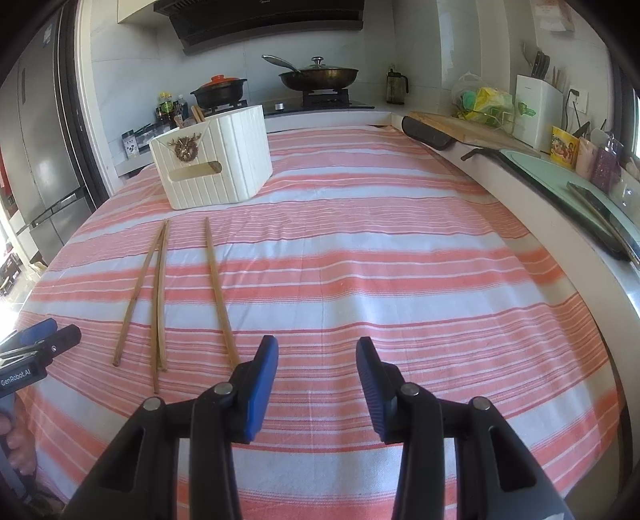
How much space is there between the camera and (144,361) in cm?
15.1

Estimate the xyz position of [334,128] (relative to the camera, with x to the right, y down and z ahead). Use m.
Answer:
(0.055, -0.440, 0.635)

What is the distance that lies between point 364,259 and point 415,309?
66mm

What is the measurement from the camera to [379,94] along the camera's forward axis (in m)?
1.01

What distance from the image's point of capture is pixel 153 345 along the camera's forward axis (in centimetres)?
16.1

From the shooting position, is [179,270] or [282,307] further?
[179,270]

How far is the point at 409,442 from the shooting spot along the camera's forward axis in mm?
53

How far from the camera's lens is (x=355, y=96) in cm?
102.7

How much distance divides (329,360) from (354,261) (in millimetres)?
95

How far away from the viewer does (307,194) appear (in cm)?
31.6

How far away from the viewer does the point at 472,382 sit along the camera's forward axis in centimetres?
12.4

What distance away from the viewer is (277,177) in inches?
14.40

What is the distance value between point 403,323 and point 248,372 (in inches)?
4.62

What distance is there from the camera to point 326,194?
0.31 meters

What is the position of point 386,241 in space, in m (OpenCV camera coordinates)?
(0.069, -0.035, 0.232)

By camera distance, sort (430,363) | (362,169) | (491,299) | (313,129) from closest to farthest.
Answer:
(430,363) → (491,299) → (362,169) → (313,129)

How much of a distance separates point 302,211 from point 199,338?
0.611 ft

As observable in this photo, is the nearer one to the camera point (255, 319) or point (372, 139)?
point (255, 319)

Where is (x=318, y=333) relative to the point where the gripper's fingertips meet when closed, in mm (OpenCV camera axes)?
(1, 3, 36)

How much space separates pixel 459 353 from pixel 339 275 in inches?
4.46

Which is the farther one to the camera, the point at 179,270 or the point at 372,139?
the point at 372,139

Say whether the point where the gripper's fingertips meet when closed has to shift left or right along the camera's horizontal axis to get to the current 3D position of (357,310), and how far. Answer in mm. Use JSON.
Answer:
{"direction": "right", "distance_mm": 29}

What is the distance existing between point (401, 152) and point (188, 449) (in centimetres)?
56.1

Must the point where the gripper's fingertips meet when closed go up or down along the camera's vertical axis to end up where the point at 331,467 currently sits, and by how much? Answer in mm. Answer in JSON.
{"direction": "down", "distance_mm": 62}

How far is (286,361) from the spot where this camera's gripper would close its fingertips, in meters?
0.04

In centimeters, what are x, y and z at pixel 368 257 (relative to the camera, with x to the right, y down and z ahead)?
(4.7, -1.8, 21.7)

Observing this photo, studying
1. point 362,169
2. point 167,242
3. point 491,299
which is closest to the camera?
point 491,299
